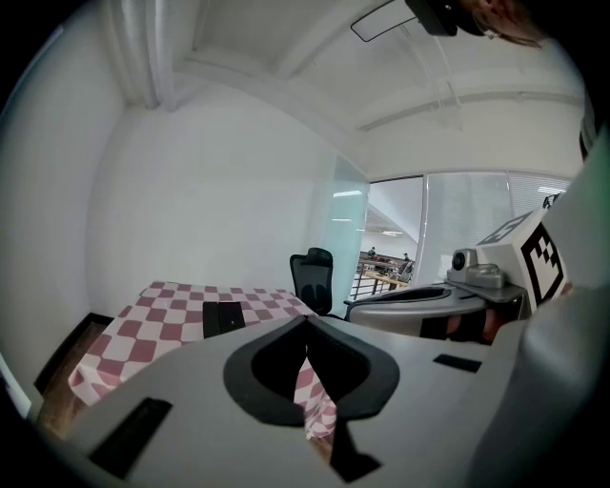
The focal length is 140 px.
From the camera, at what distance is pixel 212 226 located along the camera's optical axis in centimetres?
110.7

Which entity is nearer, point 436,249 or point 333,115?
point 436,249

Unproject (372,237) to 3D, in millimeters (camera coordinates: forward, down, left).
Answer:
(3221, -155, -1571)

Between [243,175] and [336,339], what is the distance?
1.450 m

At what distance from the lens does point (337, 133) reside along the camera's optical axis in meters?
2.003

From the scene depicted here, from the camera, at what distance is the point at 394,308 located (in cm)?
9.1

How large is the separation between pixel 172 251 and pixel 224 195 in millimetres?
642

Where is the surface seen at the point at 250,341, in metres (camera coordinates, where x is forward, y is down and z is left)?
(0.064, 0.051, 0.029)

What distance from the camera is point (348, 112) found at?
1.961m

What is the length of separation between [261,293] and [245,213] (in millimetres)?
803

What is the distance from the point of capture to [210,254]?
3.680ft

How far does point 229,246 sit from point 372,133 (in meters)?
3.038

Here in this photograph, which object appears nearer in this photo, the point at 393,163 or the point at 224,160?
the point at 224,160

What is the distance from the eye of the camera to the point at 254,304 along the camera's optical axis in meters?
0.638

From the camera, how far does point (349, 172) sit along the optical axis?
195.8 cm

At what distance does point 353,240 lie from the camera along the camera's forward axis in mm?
2161

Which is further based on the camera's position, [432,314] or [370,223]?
[370,223]
